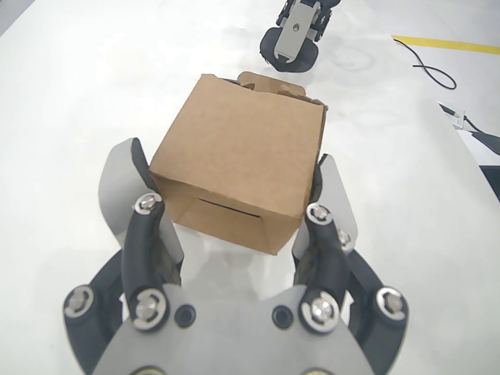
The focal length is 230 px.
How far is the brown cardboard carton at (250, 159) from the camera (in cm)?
12.0
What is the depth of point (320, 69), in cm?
30.1
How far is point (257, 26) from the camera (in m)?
0.345
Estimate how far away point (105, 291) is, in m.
0.075
